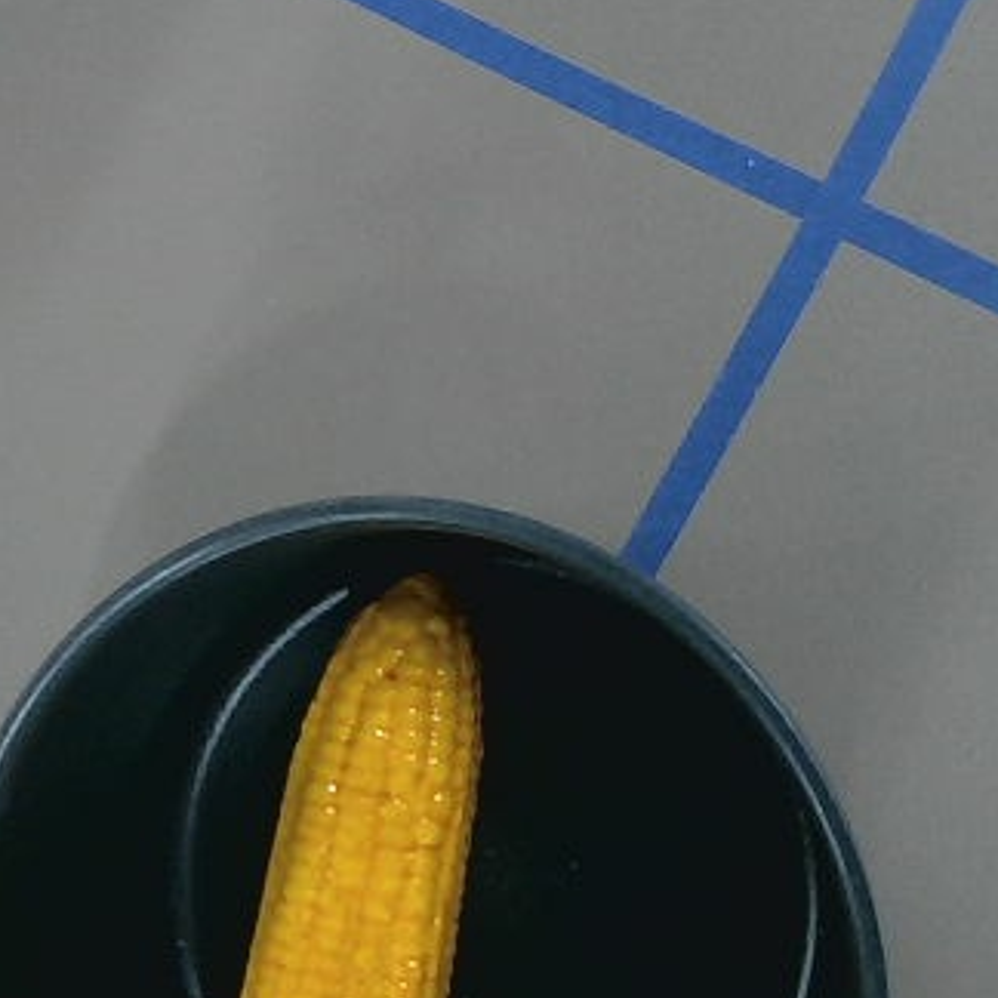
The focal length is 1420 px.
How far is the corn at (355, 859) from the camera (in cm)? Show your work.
Actual size ≈ 4.1 cm
Edge pixels: (271, 848), (463, 874)
Size in pixels = √((463 - 271)² + (874 - 848)²) = 194 px
Distance = focal length · actual size / size in pixels = 1420 · 4.1 / 194 = 30.0 cm
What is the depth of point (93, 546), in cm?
36.3
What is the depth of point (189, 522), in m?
0.359
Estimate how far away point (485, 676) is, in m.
0.336
